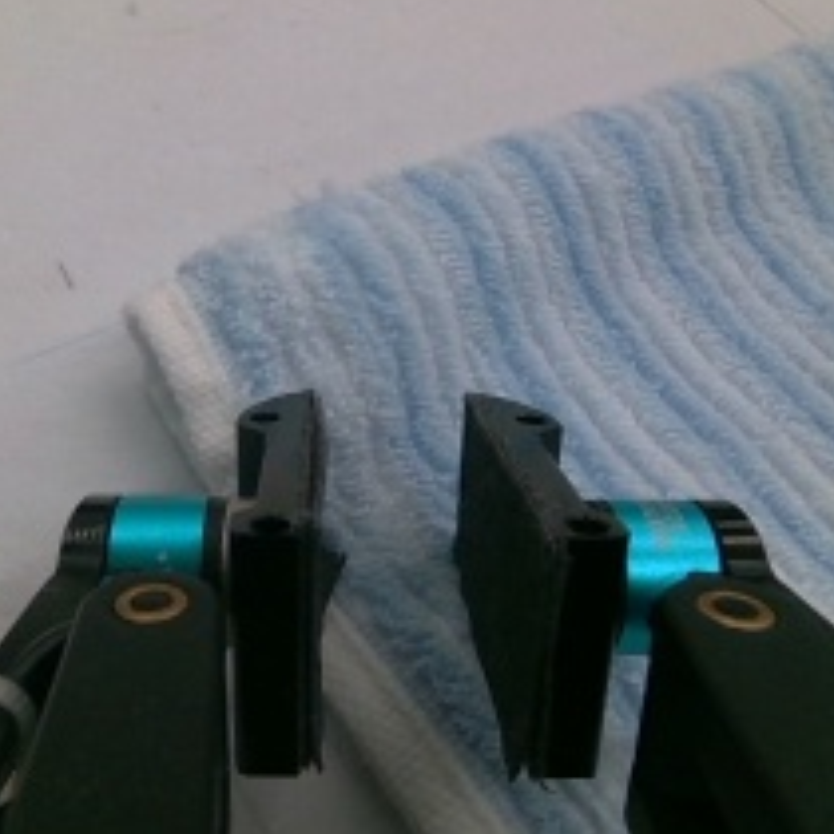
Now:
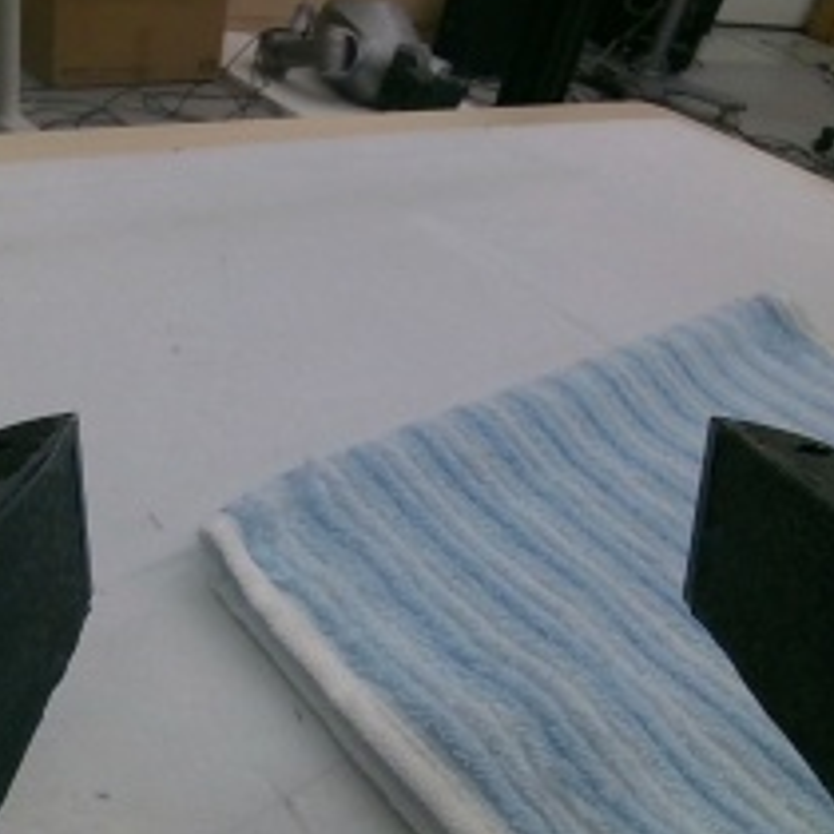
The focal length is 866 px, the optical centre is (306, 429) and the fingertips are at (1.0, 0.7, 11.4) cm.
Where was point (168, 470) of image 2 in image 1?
[96, 195]
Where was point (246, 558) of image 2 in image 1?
[202, 356]
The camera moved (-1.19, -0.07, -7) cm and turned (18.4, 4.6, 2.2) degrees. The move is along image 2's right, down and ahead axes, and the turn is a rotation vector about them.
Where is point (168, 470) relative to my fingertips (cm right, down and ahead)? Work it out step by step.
Same point in image 1: (96, 195)
Lens distortion: small
Corrected for the turn = (96, 195) rotated by (-18.4, -4.6, -2.2) degrees = (25, 486)
Parallax in x = 25 - 168 = -143 px
Pixels from centre = 25 - 306 = -281 px
Depth = (focal length × move right - pixels from centre × move ahead) / parallax = (866 × (-1.19) - (-281) × (-7)) / (-143) = (-1030.54 - 1967) / (-143) = -2997.54 / (-143) = 21.0 cm
Right of the camera = (x - centre x) × depth / focal length = (168 - 306) × 21.0 / 866 = -3.3 cm
Down from the camera = (y - centre y) × depth / focal length = (470 - 429) × 21.0 / 866 = 1.0 cm
Offset = (right, down, depth) - fingertips = (-3.3, 1.0, 21.0) - (1.0, 0.7, 11.4) = (-4.3, 0.3, 9.6) cm
Between the fingers? no
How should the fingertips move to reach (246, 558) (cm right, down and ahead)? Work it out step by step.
Same point in image 1: (202, 356)
Lens distortion: small
Corrected for the turn = (202, 356) rotated by (-18.4, -4.6, -2.2) degrees = (129, 645)
Parallax in x = 129 - 246 = -117 px
Pixels from centre = 129 - 306 = -177 px
Depth = (focal length × move right - pixels from centre × move ahead) / parallax = (866 × (-1.19) - (-177) × (-7)) / (-117) = (-1030.54 - 1239) / (-117) = -2269.54 / (-117) = 19.4 cm
Right of the camera = (x - centre x) × depth / focal length = (246 - 306) × 19.4 / 866 = -1.3 cm
Down from the camera = (y - centre y) × depth / focal length = (558 - 429) × 19.4 / 866 = 2.9 cm
Offset = (right, down, depth) - fingertips = (-1.3, 2.9, 19.4) - (1.0, 0.7, 11.4) = (-2.3, 2.2, 8.0) cm
Between the fingers? no
